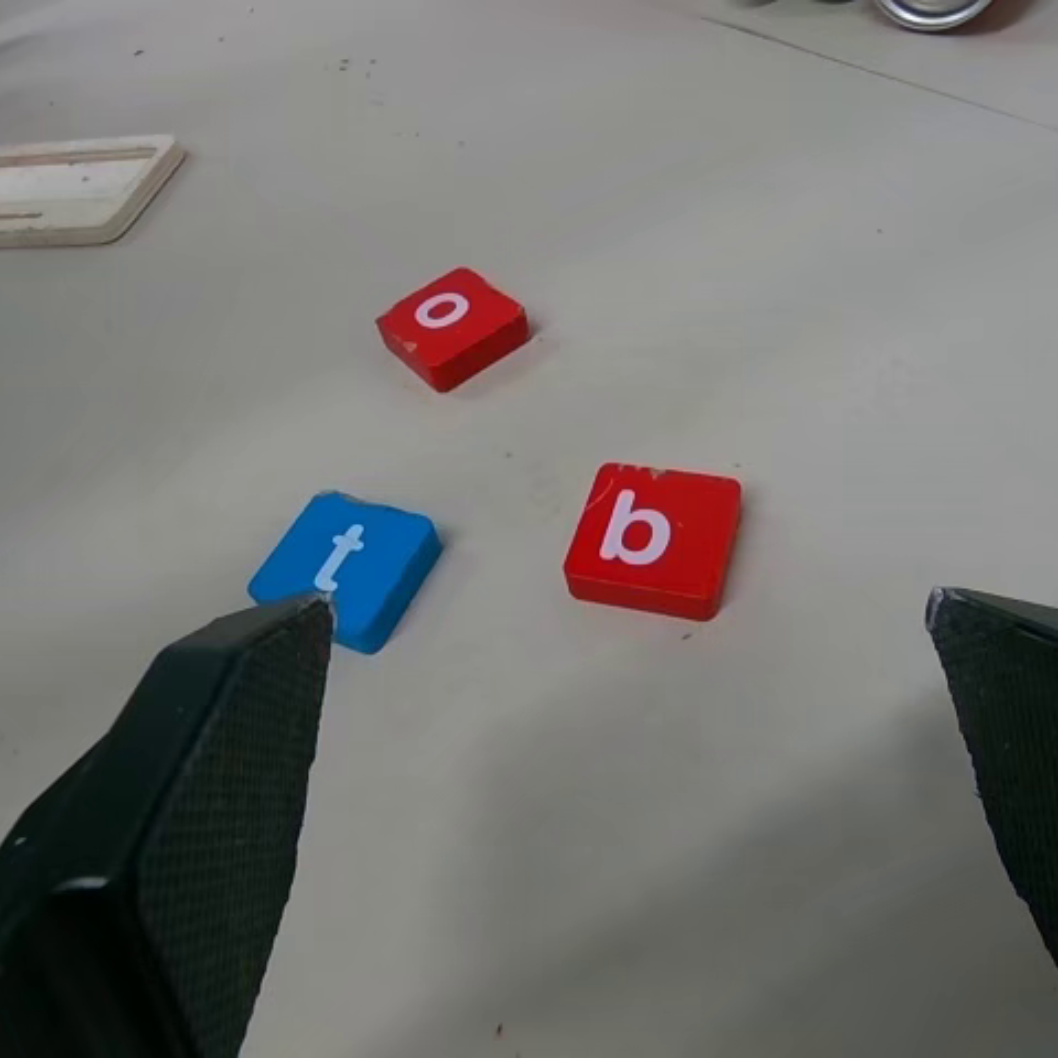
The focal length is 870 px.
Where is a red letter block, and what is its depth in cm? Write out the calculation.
Position in the image: (655, 534)
Edge pixels: (578, 525), (730, 552)
Size in the image = sqrt((730 - 578)**2 + (552 - 525)**2) = 154 px
True size ~ 3.0 cm
Depth = focal length * true size / size in the image = 870 * 3.0 / 154 = 16.9 cm
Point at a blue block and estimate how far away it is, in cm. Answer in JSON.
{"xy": [362, 552], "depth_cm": 18.0}
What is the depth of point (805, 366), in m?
0.20
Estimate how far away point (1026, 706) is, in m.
0.08
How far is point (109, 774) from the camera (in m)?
0.06
